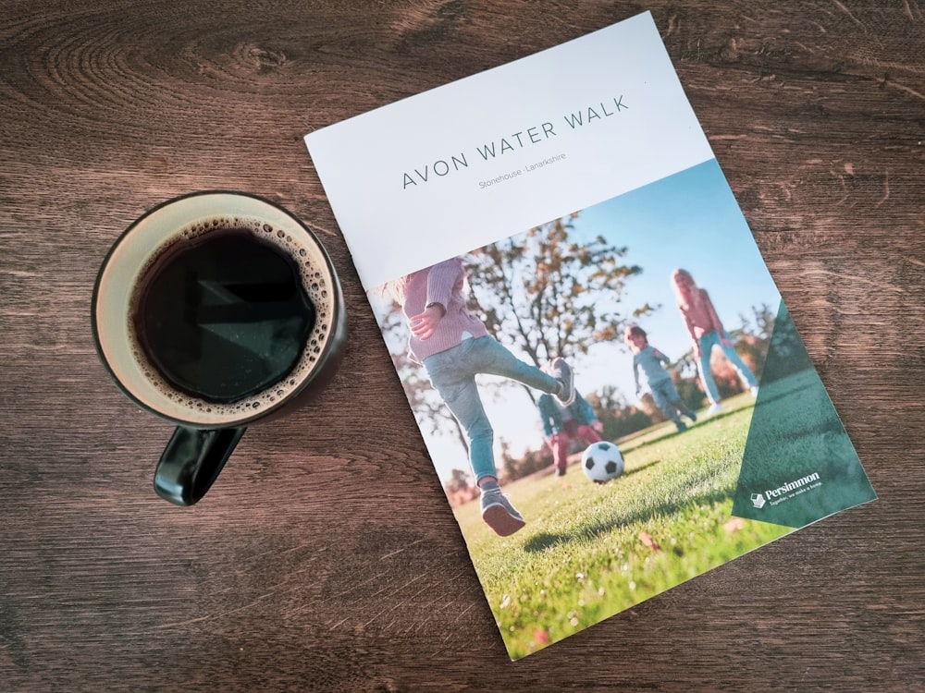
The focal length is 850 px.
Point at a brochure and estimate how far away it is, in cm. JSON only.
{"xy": [583, 332], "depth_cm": 33.1}
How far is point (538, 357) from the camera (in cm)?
32.9
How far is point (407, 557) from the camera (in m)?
0.319
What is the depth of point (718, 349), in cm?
33.3
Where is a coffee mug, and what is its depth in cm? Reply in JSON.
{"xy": [217, 323], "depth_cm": 29.6}
